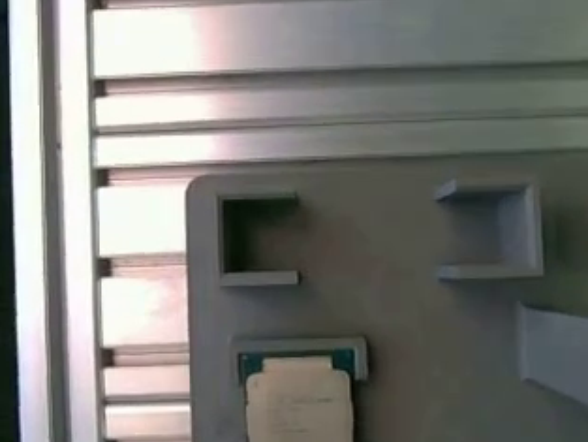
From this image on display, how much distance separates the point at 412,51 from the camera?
13.09 inches

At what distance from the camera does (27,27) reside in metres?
0.331

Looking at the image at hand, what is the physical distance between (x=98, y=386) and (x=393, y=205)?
152mm

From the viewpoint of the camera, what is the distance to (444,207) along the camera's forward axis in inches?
12.74

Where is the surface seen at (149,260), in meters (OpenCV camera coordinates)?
(-0.065, 0.018, 0.332)

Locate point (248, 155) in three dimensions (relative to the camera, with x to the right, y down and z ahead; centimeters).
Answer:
(-2.0, -2.9, 33.1)

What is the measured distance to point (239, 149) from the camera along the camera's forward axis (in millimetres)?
331

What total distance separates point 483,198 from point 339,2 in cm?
10.8

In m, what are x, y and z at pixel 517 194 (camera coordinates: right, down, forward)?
(0.087, -0.010, 0.293)

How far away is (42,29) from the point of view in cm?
33.2

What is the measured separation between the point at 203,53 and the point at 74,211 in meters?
0.091

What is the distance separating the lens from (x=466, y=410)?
32.0 centimetres

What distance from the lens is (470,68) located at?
0.333m

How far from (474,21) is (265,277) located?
0.151 meters

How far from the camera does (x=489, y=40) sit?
33.3 cm

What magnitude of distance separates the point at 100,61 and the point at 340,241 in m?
0.134

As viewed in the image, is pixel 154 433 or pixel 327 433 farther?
pixel 154 433

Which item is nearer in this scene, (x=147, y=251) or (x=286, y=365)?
(x=286, y=365)

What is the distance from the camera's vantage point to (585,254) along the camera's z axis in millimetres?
324

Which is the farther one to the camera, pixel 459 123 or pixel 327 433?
pixel 459 123

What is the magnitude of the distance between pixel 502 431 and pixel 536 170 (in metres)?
0.114
